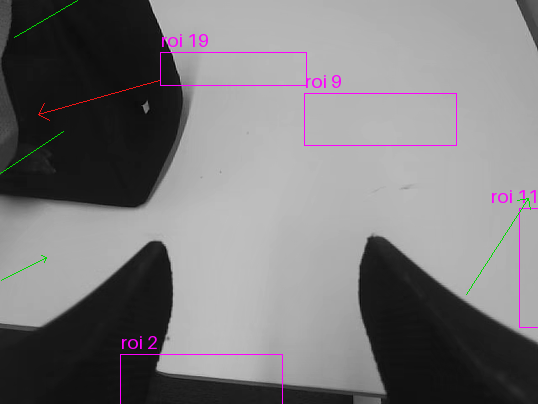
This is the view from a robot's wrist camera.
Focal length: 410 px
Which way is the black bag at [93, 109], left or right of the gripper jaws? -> left
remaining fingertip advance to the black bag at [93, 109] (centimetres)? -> 20.6
